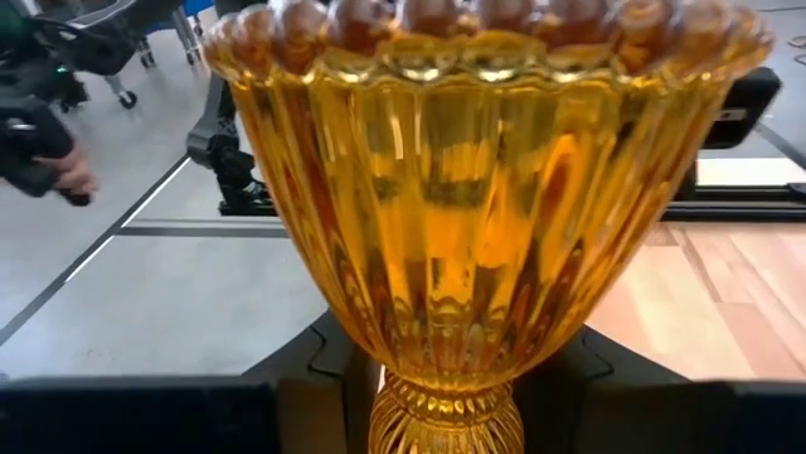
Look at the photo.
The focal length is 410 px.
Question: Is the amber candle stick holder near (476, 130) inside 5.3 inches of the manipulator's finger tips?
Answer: Yep

